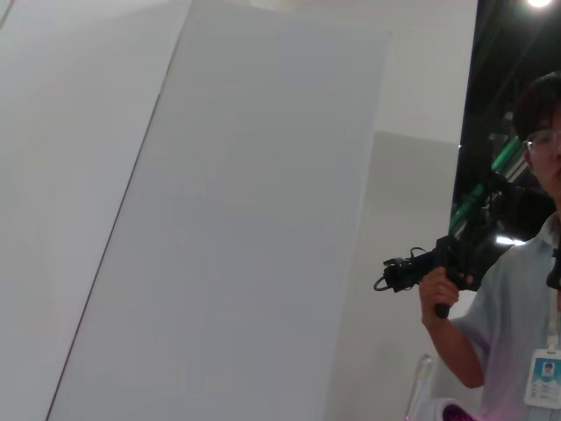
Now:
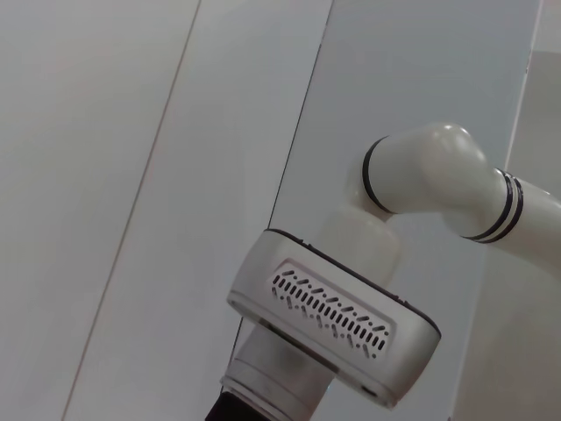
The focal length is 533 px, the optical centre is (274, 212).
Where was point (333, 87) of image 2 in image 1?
[173, 144]
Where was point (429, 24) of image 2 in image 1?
[277, 89]
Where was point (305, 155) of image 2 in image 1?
[136, 222]
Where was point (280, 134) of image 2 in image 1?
[106, 195]
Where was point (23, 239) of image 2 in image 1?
out of view
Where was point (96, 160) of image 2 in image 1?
out of view
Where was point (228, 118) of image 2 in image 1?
[34, 173]
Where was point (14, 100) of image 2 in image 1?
out of view
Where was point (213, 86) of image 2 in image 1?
[13, 128]
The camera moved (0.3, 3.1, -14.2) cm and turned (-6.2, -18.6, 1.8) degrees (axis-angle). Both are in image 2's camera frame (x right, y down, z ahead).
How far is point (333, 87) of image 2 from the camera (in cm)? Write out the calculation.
Match in image 1: (173, 144)
Lens distortion: small
With the camera's turn undone = (173, 144) rotated by (6.2, 18.6, -1.8) degrees = (345, 85)
Disparity in x = 345 - 333 = 12 px
Pixels from centre = 345 - 274 = 71 px
Depth = (focal length * move right - pixels from centre * move ahead) / disparity = (533 * 0.3 - 71 * (-14.2)) / 12 = (159.9 - (-1008.2)) / 12 = 1168.1 / 12 = 97.3 cm
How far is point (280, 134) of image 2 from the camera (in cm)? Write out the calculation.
Match in image 1: (106, 195)
Lens distortion: small
With the camera's turn undone = (106, 195) rotated by (6.2, 18.6, -1.8) degrees = (282, 141)
Disparity in y = 141 - 134 = 7 px, too small to triangulate
Depth by eye: about 90.6 cm
